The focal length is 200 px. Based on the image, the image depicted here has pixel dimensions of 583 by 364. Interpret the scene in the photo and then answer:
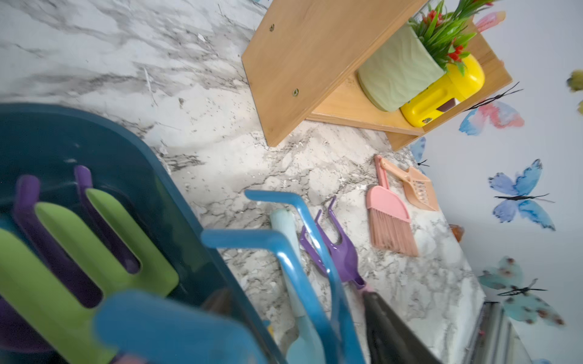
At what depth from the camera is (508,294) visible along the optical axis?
50.5 cm

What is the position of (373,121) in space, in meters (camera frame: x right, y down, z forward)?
(0.127, -0.096, 0.327)

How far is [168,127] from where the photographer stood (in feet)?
0.686

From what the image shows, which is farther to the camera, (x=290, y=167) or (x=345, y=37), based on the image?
(x=290, y=167)

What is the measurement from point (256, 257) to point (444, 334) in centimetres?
36.0

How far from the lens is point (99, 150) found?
135 millimetres

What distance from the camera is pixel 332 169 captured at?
1.116 feet

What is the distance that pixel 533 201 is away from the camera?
0.454 m

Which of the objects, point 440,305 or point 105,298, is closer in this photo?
point 105,298

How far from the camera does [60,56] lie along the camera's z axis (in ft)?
0.585

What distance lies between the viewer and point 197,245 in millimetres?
131

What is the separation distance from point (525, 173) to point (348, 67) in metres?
0.543

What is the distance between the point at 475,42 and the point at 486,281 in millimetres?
533

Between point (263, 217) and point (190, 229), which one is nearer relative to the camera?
point (190, 229)

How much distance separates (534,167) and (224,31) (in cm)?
67.1

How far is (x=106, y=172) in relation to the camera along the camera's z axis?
0.493 feet

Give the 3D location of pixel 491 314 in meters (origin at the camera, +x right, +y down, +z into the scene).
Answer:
(0.460, 0.281, 0.475)

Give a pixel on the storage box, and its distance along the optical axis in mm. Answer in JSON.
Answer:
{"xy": [63, 132], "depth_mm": 118}
